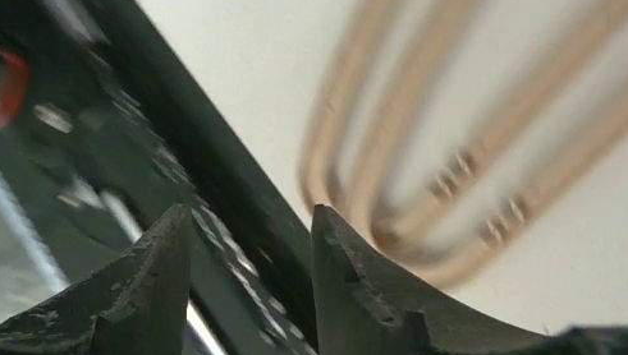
**Hey, which is nearer the camera, point 558,263 or point 78,132?**
point 558,263

**Of point 457,303 and point 381,350, which one is farther from the camera?**
point 457,303

**What's the depth of point 512,229 in this frame (mm)? A rough figure will do. Spell it out.**
two hundred ninety millimetres

**Which one's further back, point 99,31 or point 464,273?**
point 99,31

**Please give distance of point 457,303 from point 464,273. Answer in mm. A rough figure will do. Spell it out.**
two hundred nineteen millimetres

